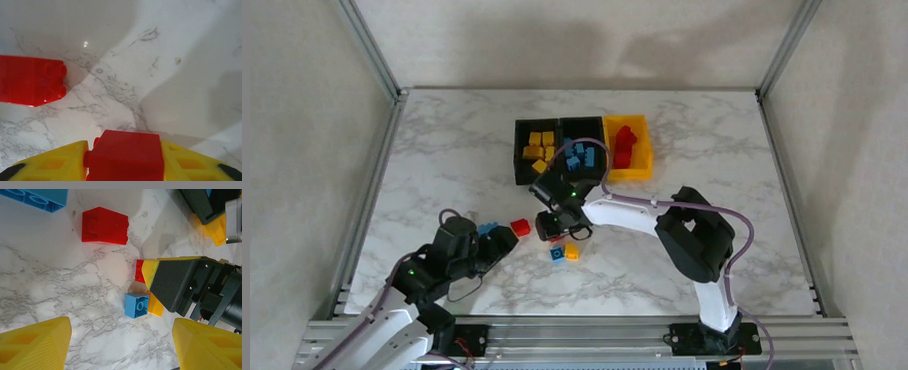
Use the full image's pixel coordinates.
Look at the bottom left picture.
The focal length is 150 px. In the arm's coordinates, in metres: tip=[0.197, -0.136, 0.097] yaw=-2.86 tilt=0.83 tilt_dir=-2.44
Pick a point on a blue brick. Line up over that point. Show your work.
Blue brick: pixel (36, 197)
Where the gripper would land: (63, 294)
Error right in the picture ≈ -0.023 m
Error up in the picture ≈ 0.086 m
Picture right, in the arm's axes = (cos(yaw), sin(yaw)) = (cos(-2.86), sin(-2.86)) = (-0.961, -0.278)
Picture up, in the arm's axes = (-sin(yaw), cos(yaw)) = (0.278, -0.961)
Move = error right × picture right + error up × picture up = -0.023 × (-0.961, -0.278) + 0.086 × (0.278, -0.961) = (0.046, -0.076) m
Goal = tip + move = (0.197, -0.136) + (0.046, -0.076) = (0.243, -0.212) m
Distance to move = √(0.046² + (-0.076)²) = 0.089 m
Lined up to begin with (within 0.02 m)? 0.089 ≥ 0.02, so no
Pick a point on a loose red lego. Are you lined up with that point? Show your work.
Loose red lego: pixel (104, 225)
Where the gripper would land: (63, 294)
Error right in the picture ≈ 0.031 m
Error up in the picture ≈ 0.069 m
Picture right, in the arm's axes = (cos(yaw), sin(yaw)) = (cos(-2.86), sin(-2.86)) = (-0.961, -0.278)
Picture up, in the arm's axes = (-sin(yaw), cos(yaw)) = (0.278, -0.961)
Move = error right × picture right + error up × picture up = 0.031 × (-0.961, -0.278) + 0.069 × (0.278, -0.961) = (-0.011, -0.075) m
Goal = tip + move = (0.197, -0.136) + (-0.011, -0.075) = (0.186, -0.211) m
Distance to move = √((-0.011)² + (-0.075)²) = 0.076 m
Lined up (within 0.02 m)? 0.076 ≥ 0.02, so no
